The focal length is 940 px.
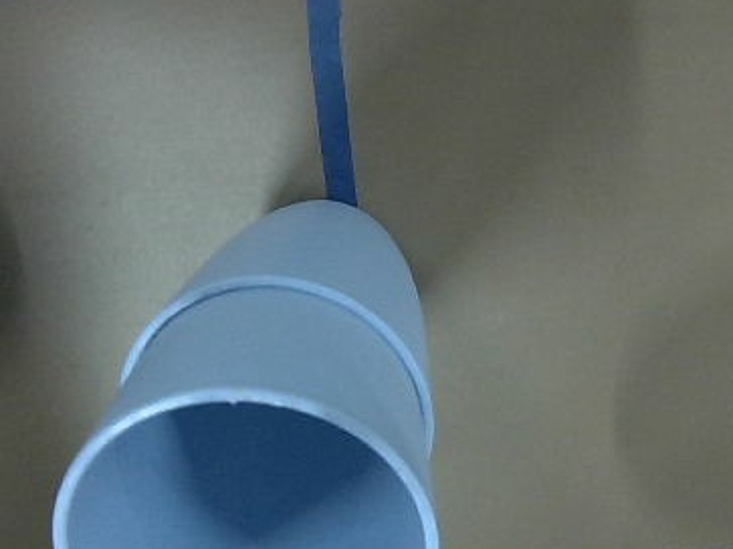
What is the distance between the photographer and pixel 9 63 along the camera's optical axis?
310 mm

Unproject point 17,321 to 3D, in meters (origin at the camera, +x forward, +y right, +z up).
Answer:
(0.344, -0.127, -0.017)

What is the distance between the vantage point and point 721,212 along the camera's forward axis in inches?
12.08

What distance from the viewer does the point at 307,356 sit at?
0.635 feet

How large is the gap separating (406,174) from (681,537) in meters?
0.177

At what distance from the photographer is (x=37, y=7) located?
0.303 metres

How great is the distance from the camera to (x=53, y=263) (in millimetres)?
335

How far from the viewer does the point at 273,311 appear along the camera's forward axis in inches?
8.24

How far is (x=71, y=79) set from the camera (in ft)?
1.019

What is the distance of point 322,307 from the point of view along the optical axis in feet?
0.712

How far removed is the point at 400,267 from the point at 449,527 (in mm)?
125

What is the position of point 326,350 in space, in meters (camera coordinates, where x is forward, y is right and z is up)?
(0.198, -0.008, -0.016)

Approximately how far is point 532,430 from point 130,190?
0.546 feet

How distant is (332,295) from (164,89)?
0.403ft

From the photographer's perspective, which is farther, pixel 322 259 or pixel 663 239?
pixel 663 239

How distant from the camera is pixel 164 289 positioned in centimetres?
33.5

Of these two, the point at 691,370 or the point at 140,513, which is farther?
the point at 691,370

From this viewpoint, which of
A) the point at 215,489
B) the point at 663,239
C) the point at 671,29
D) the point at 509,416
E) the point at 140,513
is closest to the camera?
the point at 140,513

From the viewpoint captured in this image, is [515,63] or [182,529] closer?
[182,529]

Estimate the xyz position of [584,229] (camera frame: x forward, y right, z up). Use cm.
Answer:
(31.3, 7.3, 1.5)

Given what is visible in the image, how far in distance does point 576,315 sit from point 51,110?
0.622ft

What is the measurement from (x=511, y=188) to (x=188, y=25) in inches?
4.56

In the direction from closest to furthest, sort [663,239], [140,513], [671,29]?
[140,513], [671,29], [663,239]
